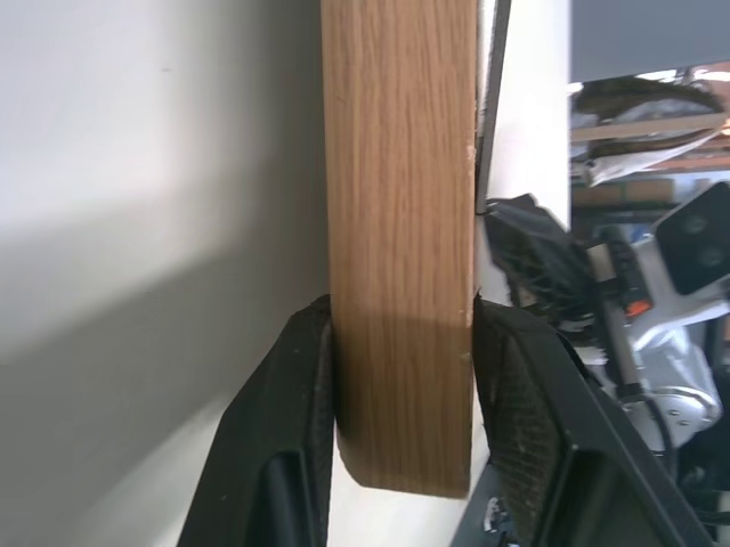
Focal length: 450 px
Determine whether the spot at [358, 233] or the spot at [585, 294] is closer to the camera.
The spot at [358, 233].

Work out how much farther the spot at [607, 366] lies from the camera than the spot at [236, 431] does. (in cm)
Approximately 13.6 cm.

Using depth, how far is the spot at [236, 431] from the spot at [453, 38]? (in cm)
Approximately 7.2 cm.

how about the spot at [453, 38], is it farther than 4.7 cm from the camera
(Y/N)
Y.

